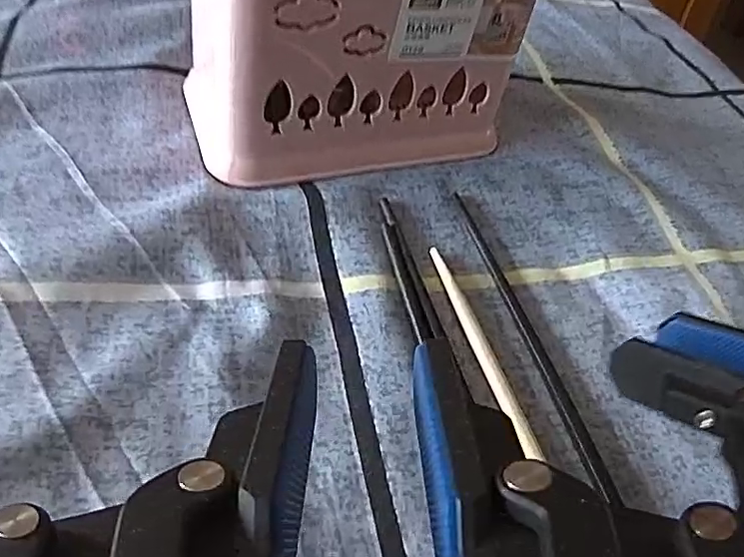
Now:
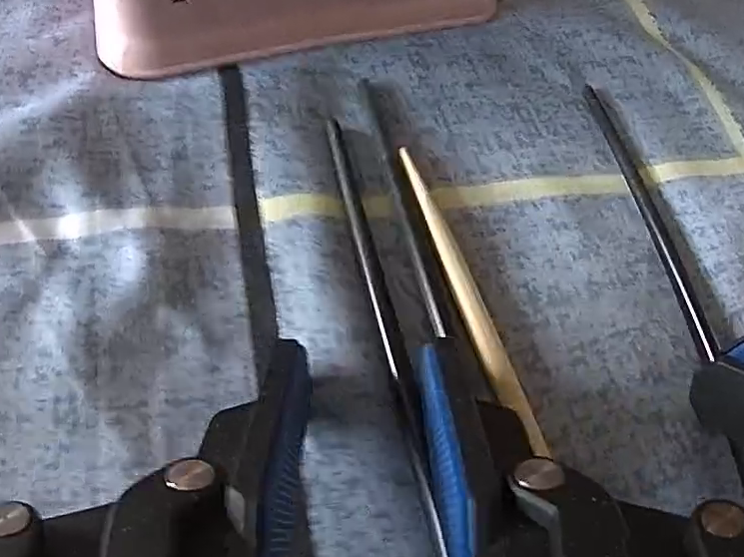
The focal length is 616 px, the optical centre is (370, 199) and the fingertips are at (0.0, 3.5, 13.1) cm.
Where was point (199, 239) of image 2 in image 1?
[301, 303]
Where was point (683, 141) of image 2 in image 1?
[632, 242]
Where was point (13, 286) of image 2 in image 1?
[168, 329]
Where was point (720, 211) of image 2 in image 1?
[656, 291]
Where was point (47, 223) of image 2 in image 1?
[189, 287]
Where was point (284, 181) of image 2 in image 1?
[356, 266]
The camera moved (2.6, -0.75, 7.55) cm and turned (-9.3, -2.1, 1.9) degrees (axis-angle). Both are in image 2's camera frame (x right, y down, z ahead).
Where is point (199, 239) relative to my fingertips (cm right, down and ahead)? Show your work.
In image 1: (301, 303)
Lens distortion: small
Without the rotation = (301, 303) rotated by (9.3, 2.1, -1.9) degrees = (326, 204)
Parallax in x = 326 - 199 = 127 px
Pixels from centre = 326 - 370 = -44 px
Depth = (focal length * move right - pixels from centre * move ahead) / parallax = (616 * 2.6 - (-44) * 7.55) / 127 = (1601.6 - (-332.2)) / 127 = 1933.8 / 127 = 15.2 cm
Right of the camera = (x - centre x) * depth / focal length = (199 - 370) * 15.2 / 616 = -4.2 cm
Down from the camera = (y - centre y) * depth / focal length = (239 - 199) * 15.2 / 616 = 1.0 cm
From the fingertips = (right, down, depth) - fingertips = (-4.2, 1.0, 15.2) - (0.0, 3.5, 13.1) = (-4.2, -2.5, 2.1) cm
If I closed now, would that point be between the fingertips? no
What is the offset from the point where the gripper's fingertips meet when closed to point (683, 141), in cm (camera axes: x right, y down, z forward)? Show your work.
In image 1: (632, 242)
Lens distortion: too large to triangulate
Depth ~ 18.8 cm
Right of the camera ~ 10.6 cm
Down from the camera ~ -2.0 cm
From the fingertips = (right, down, depth) - fingertips = (10.6, -2.0, 18.8) - (0.0, 3.5, 13.1) = (10.6, -5.5, 5.7) cm
If I closed now, would that point be between the fingertips? no
